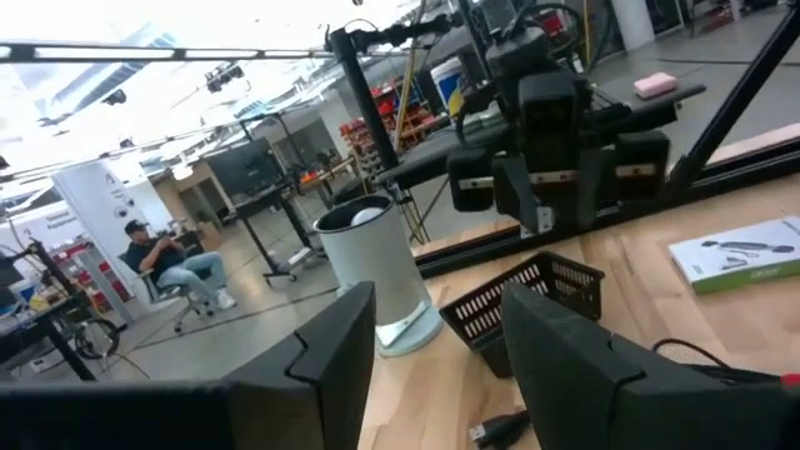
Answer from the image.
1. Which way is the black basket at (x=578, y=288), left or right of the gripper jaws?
right
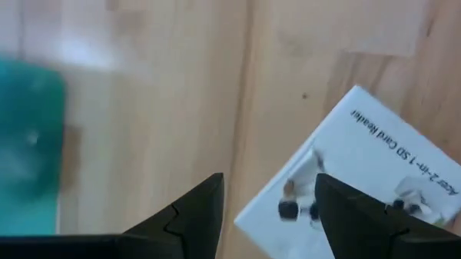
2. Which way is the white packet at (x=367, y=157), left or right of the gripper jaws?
right
